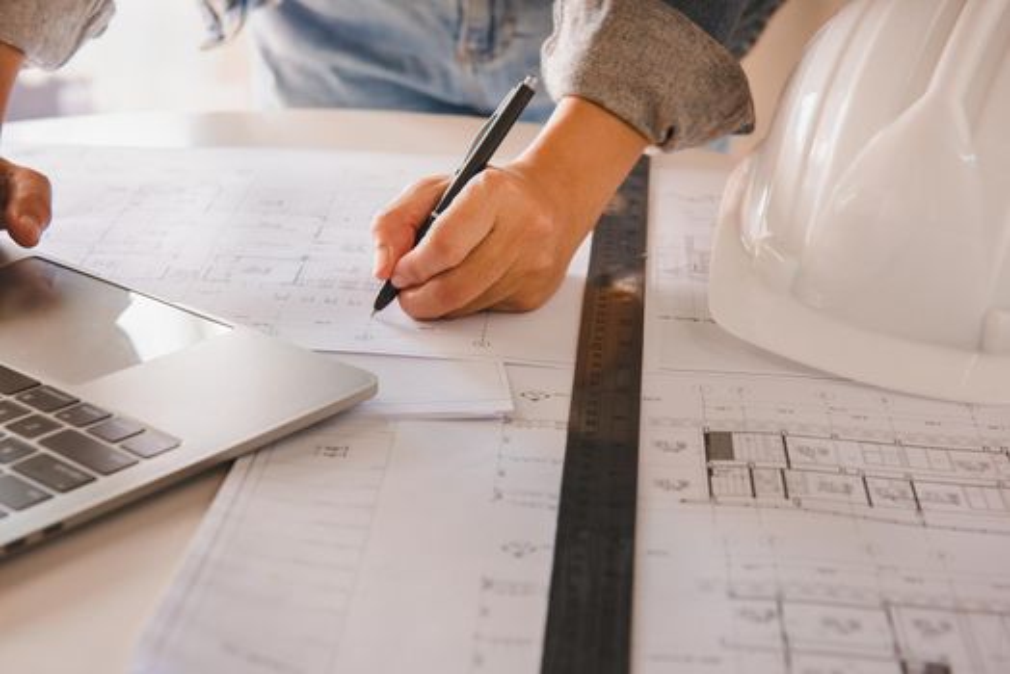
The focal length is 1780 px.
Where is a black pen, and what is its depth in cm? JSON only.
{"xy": [471, 166], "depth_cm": 73.3}
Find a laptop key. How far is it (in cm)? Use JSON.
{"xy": [87, 451], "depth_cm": 58.7}
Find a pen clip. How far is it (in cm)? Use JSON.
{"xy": [494, 118], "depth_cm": 74.0}
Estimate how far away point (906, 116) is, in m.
0.681
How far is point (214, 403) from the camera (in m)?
0.622
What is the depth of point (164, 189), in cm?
84.6
